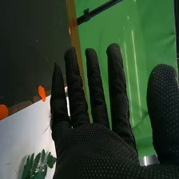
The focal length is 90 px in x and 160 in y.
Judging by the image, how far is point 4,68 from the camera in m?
0.127

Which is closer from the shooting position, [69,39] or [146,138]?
[69,39]

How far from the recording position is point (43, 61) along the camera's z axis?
208 mm

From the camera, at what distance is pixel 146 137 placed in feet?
3.866

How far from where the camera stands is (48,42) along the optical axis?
0.235 metres

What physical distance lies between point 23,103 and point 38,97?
1.32 inches

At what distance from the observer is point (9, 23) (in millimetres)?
141

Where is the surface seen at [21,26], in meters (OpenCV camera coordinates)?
(-0.125, -0.064, 0.161)

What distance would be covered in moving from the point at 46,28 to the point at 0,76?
0.139 meters

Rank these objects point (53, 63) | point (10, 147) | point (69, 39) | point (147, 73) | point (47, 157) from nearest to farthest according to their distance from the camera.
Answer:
1. point (10, 147)
2. point (47, 157)
3. point (53, 63)
4. point (69, 39)
5. point (147, 73)

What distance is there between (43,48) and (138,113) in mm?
1277

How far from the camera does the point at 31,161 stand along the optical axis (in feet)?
0.477

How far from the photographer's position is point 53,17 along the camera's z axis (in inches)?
10.77

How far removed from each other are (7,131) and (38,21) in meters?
0.148

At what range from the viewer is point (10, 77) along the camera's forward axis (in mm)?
133

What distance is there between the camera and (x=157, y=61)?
1.036 m

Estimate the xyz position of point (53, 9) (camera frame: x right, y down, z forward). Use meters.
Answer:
(-0.116, -0.140, 0.280)

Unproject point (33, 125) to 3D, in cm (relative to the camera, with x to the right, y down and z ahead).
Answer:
(-10.2, 3.8, 16.2)

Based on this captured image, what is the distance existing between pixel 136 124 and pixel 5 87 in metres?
1.350

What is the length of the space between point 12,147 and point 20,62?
77 millimetres

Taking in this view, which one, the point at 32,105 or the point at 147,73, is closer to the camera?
the point at 32,105

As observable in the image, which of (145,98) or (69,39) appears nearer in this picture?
(69,39)

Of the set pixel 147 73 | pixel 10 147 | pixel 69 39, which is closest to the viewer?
pixel 10 147
